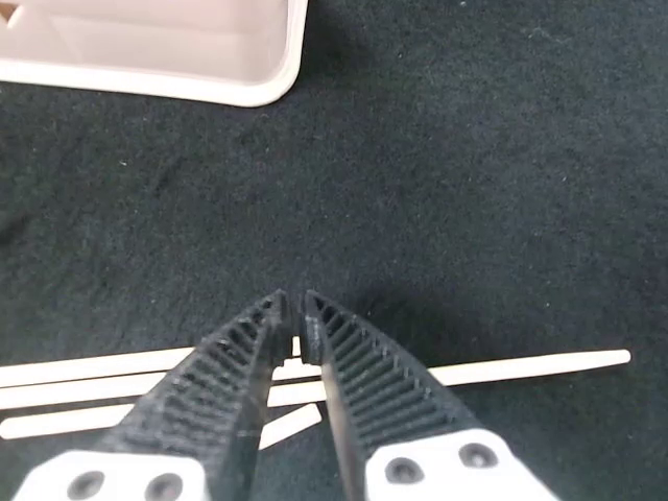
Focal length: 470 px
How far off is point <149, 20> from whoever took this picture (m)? I'd estimate 0.132 m.
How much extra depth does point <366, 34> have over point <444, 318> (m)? Around 0.024 m, I think.
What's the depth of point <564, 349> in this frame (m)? About 0.153 m from the camera.
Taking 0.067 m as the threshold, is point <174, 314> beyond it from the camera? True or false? true
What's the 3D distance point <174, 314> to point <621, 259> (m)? Around 0.150 m, point to point.
